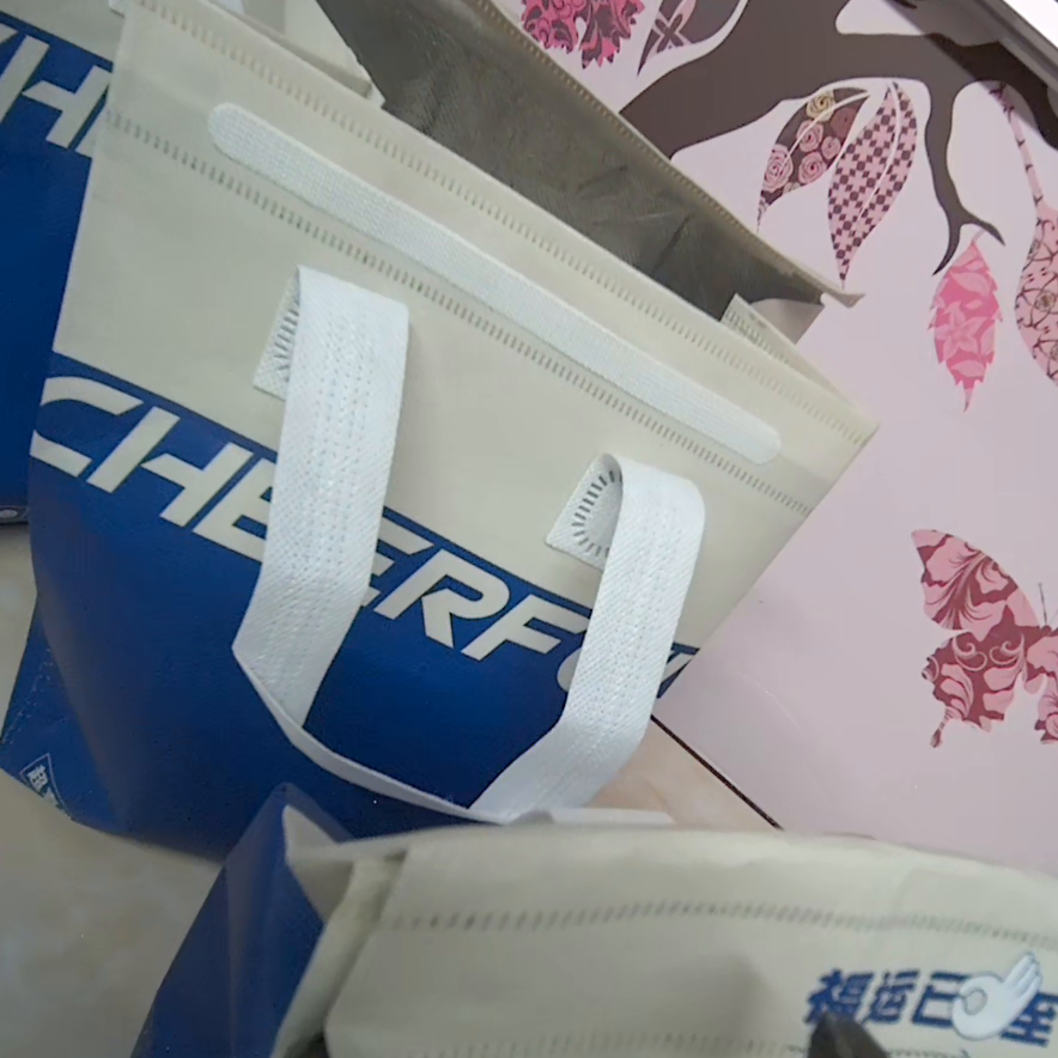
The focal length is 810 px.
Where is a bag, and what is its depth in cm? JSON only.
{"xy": [321, 302], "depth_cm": 18.6}
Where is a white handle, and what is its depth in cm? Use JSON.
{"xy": [345, 377], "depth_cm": 18.8}
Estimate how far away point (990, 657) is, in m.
0.53
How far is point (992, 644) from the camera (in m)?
0.52
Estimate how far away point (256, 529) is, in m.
0.23
